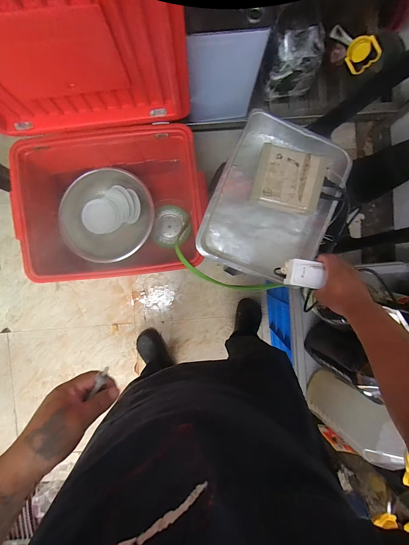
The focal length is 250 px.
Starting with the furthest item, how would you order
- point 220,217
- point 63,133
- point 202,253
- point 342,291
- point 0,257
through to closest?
point 0,257 → point 63,133 → point 220,217 → point 202,253 → point 342,291

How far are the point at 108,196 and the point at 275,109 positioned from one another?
0.747 meters

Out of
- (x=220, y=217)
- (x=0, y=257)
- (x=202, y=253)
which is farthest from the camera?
(x=0, y=257)

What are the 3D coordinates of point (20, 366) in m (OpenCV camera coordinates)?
(-0.864, 0.443, 1.157)

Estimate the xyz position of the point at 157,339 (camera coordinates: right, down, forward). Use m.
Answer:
(-0.214, 0.307, 1.129)

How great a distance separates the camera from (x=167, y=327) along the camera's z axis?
1.155m

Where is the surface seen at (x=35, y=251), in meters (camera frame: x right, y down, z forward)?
(-0.552, -0.067, 0.803)

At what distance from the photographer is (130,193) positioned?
972 millimetres

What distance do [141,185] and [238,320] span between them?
0.707 metres

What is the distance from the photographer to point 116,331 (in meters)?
1.160

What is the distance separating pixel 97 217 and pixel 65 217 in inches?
4.63

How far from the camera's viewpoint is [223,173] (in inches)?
25.73

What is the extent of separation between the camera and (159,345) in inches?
44.14

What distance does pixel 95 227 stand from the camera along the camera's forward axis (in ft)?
3.354

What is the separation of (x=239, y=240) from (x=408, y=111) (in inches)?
32.93

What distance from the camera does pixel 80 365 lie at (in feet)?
3.833

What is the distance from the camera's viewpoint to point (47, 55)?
1.764 feet

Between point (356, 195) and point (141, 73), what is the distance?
67.5cm

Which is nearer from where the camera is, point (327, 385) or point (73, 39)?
point (73, 39)

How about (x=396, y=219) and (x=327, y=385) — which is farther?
(x=396, y=219)

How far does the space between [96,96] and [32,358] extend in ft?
3.720

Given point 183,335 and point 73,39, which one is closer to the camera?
point 73,39

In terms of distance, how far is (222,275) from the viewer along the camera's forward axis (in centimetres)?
113.3
